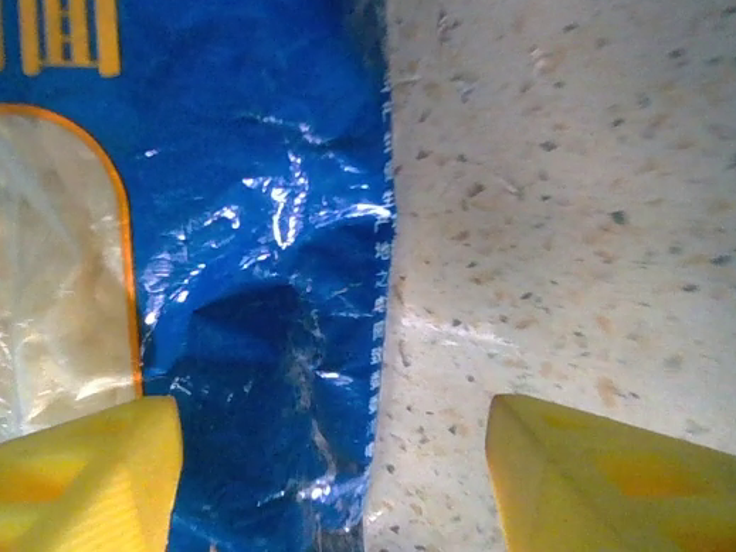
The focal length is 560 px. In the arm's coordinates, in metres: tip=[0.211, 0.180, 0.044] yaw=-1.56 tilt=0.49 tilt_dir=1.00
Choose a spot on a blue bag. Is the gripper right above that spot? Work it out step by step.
Blue bag: at (254, 156)
Spot straight below the gripper: (382, 361)
Offset right in the picture ~ -0.011 m
Offset up in the picture ~ 0.045 m
Picture right, in the arm's axes = (cos(yaw), sin(yaw)) = (cos(-1.56), sin(-1.56)) = (0.011, -1.000)
Picture up, in the arm's axes = (-sin(yaw), cos(yaw)) = (1.000, 0.011)
Move = offset right * picture right + offset up * picture up = -0.011 * (0.011, -1.000) + 0.045 * (1.000, 0.011) = (0.045, 0.011) m
New position = tip + move = (0.211, 0.180) + (0.045, 0.011) = (0.256, 0.191) m
Distance to move = sqrt(0.045**2 + 0.011**2) = 0.046 m
Lined up (within 0.02 m)? 0.046 >= 0.02, so no
